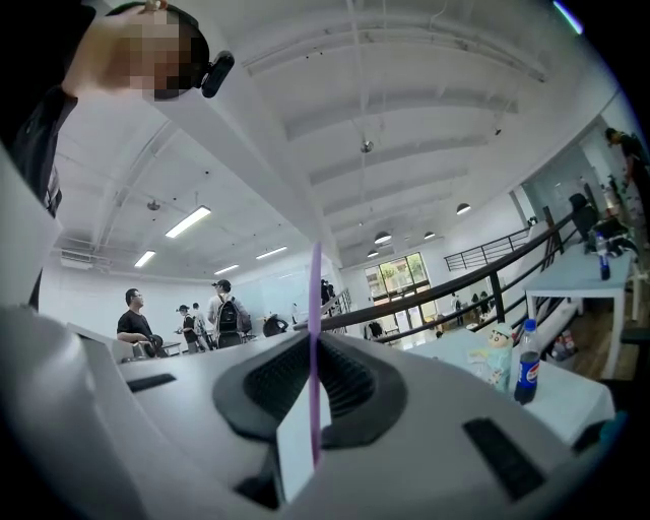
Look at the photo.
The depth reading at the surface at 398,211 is 534 cm.
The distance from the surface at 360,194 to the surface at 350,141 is 189 cm.
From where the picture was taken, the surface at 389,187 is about 414 cm away.
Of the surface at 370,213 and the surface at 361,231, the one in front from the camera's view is the surface at 370,213.
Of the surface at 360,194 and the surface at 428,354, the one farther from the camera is the surface at 360,194.
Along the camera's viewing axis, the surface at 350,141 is 244 cm out.
